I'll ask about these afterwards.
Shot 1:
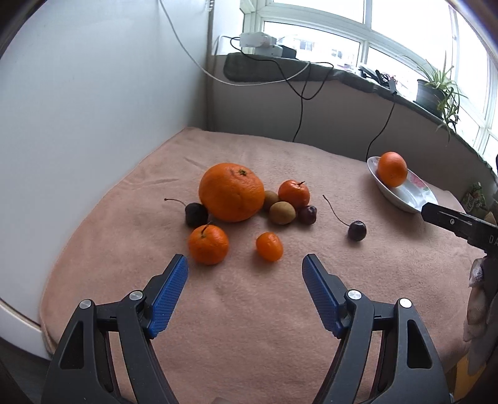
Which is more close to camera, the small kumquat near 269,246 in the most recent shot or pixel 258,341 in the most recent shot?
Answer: Pixel 258,341 in the most recent shot, I think.
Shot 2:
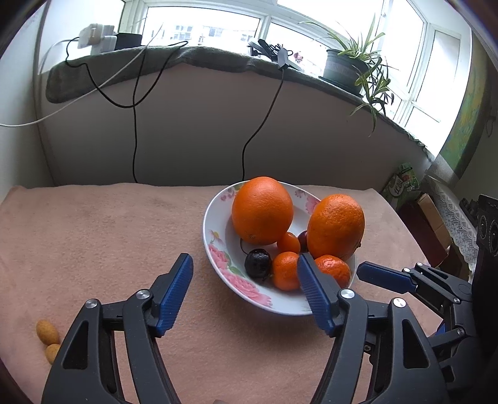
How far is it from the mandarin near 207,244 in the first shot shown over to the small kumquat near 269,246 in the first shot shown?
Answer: Estimated: 5.6 cm.
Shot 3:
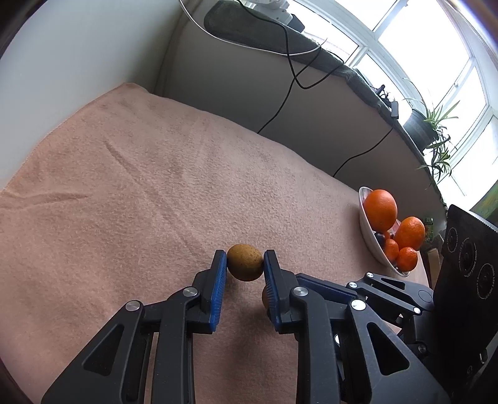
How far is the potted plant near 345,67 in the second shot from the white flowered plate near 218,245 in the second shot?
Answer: approx 53.6 cm
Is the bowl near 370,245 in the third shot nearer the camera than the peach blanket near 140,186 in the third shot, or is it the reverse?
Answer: The peach blanket is closer to the camera.
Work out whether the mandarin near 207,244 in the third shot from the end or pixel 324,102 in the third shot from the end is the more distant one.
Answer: Pixel 324,102 in the third shot from the end is the farther one.
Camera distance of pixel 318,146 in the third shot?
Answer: About 42.4 cm.
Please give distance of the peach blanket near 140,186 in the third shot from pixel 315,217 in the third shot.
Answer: Roughly 19.5 cm in a straight line.
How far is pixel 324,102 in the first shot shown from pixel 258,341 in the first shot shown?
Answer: I get 53.0 cm.
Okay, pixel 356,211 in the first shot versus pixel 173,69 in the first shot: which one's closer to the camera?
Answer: Pixel 356,211 in the first shot is in front.
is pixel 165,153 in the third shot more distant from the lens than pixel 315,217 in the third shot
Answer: No.
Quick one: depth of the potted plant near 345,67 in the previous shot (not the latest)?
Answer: Roughly 35.6 cm from the viewpoint.
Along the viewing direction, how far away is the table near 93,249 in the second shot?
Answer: It's about 15.5 cm away.
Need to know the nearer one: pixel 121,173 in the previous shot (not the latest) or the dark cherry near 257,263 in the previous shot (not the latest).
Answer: I'd say the dark cherry near 257,263 in the previous shot (not the latest).
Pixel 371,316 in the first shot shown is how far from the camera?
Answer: 5.4 cm from the camera.
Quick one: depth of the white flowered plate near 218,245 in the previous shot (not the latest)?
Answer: Approximately 17.8 cm.
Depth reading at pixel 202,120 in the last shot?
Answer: 23.2 cm from the camera.
